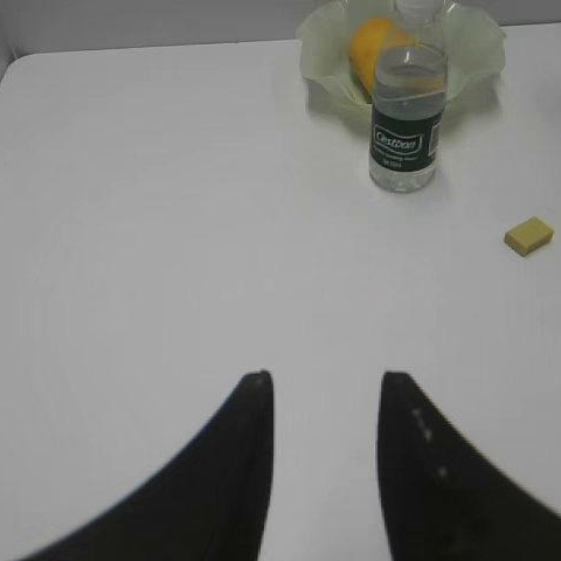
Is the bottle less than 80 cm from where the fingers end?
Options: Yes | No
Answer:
Yes
